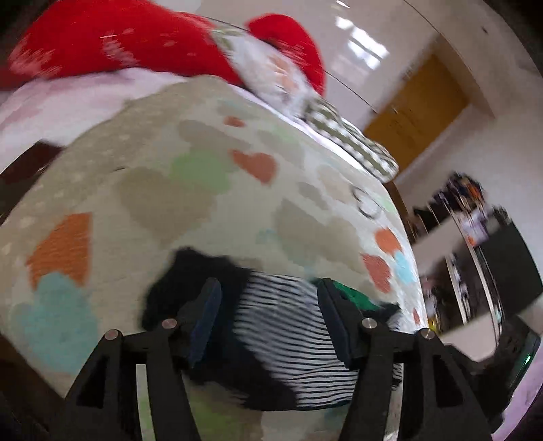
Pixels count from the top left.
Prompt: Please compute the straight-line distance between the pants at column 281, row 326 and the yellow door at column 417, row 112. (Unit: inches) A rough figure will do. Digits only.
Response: 123

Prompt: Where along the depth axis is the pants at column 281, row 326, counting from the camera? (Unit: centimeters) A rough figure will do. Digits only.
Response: 17

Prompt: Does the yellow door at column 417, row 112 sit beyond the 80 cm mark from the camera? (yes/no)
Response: Yes.

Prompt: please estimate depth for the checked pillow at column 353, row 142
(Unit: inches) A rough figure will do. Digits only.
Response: 25

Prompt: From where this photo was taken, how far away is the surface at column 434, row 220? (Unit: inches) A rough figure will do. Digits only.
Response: 65

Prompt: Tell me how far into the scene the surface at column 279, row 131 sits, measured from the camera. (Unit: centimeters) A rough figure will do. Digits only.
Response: 46

